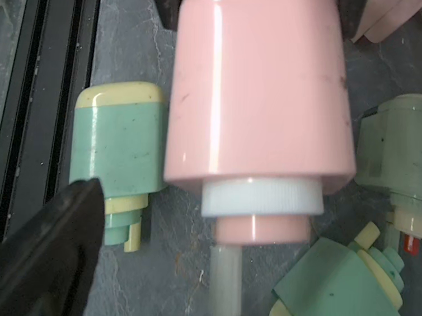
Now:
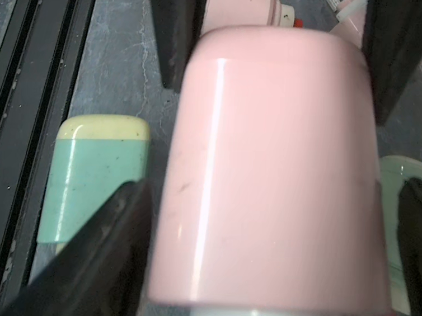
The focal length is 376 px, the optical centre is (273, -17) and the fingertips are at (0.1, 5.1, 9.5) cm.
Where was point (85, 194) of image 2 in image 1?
[107, 155]
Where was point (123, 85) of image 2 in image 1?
[138, 60]
